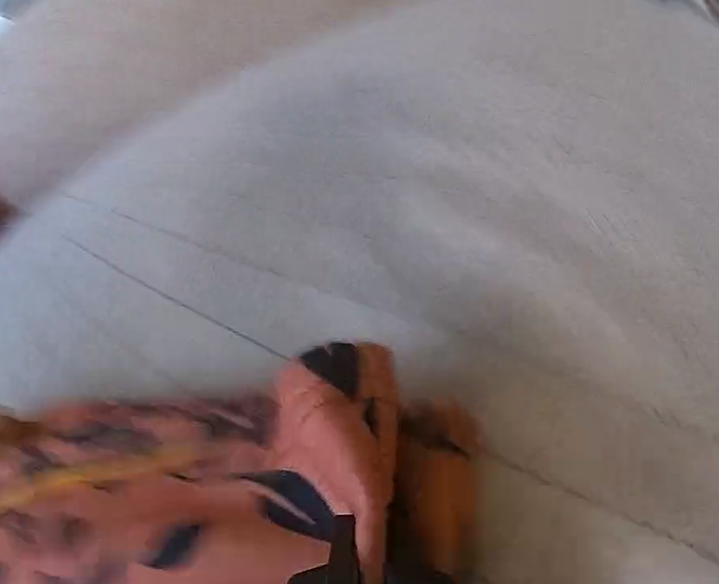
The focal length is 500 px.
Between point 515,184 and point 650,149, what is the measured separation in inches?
3.08

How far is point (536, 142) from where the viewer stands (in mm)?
243

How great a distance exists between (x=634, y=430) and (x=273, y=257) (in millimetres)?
184

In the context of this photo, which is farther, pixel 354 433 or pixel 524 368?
pixel 524 368

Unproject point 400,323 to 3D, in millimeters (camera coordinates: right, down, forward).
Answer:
(16, 13, 198)

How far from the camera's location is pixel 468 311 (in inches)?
7.53

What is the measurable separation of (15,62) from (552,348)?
588mm

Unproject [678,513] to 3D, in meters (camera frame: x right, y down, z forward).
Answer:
(0.099, 0.063, 0.118)

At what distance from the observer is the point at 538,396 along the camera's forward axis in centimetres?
16.0

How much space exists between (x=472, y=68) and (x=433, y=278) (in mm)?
191

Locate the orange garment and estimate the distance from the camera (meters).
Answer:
[333,439], 0.121 meters

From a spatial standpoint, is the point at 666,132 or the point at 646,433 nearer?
the point at 646,433

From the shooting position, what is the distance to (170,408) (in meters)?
0.20

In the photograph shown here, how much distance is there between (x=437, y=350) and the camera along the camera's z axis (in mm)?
185

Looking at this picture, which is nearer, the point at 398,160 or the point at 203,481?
the point at 203,481

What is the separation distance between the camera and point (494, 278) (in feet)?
0.65

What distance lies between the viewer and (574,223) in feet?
0.66

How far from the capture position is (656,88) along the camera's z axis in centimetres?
25.2
